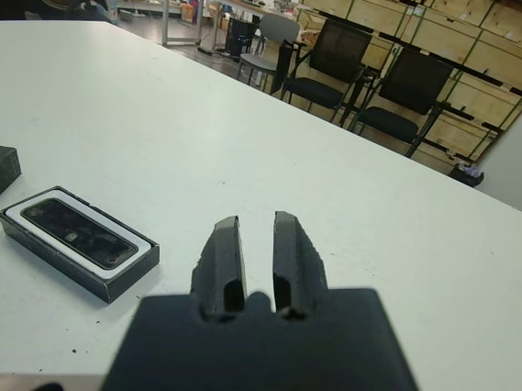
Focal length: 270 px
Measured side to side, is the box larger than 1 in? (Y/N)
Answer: Y.
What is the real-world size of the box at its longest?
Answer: 4.3 in.
